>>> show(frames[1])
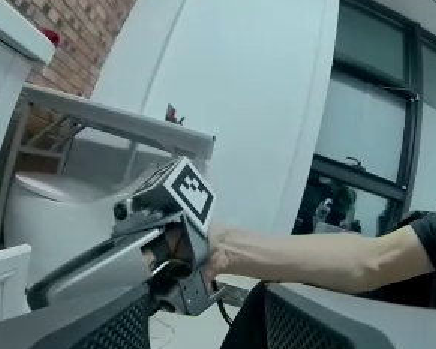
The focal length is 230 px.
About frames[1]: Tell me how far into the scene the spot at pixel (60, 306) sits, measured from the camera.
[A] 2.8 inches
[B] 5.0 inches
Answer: A
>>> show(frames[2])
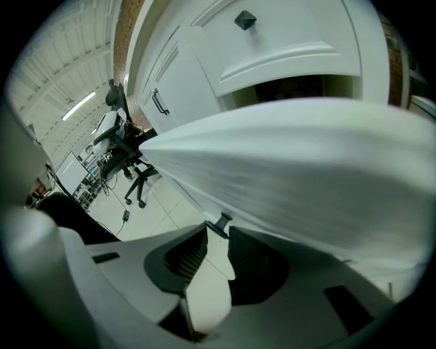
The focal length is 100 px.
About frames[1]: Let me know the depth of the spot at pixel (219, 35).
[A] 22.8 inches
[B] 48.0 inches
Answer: B
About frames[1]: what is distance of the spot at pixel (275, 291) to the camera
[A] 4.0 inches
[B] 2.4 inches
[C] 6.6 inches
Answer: A
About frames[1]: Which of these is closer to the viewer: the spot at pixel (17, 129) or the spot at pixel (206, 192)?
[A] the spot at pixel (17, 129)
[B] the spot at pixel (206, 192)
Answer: B
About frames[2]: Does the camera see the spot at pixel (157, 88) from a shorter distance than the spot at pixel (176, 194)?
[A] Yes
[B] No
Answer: A
